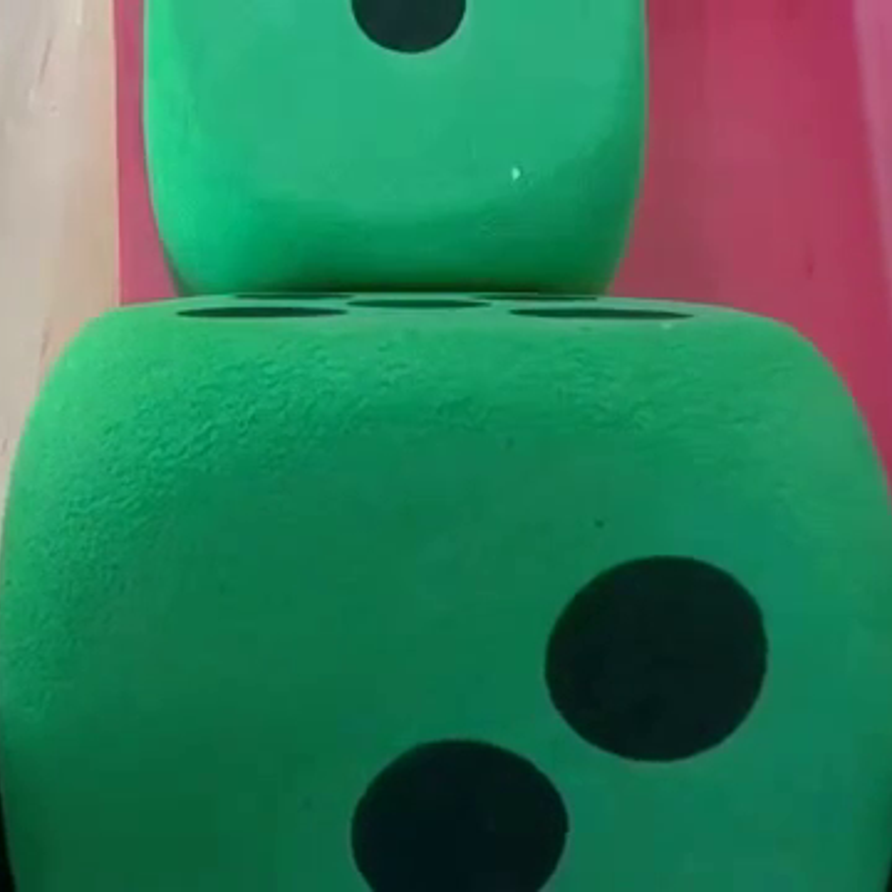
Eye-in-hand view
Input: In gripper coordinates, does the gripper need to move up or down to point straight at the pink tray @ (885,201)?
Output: Up
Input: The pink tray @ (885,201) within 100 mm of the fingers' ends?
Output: Nope
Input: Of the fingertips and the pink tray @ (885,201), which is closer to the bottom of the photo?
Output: The fingertips
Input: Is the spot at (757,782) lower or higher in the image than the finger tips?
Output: Lower
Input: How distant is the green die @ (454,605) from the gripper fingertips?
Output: 49 mm
